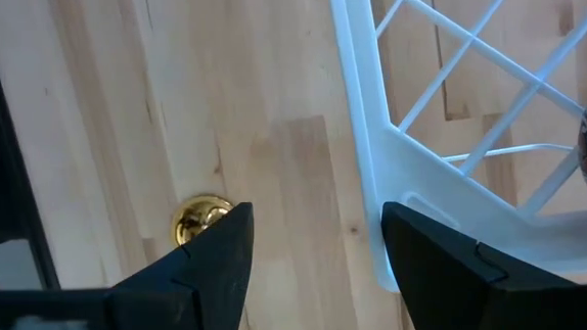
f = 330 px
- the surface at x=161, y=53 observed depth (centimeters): 26.7
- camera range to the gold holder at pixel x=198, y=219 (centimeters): 28.1
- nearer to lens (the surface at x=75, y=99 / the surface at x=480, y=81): surface at x=480, y=81
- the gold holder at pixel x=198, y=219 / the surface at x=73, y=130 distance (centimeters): 13.6
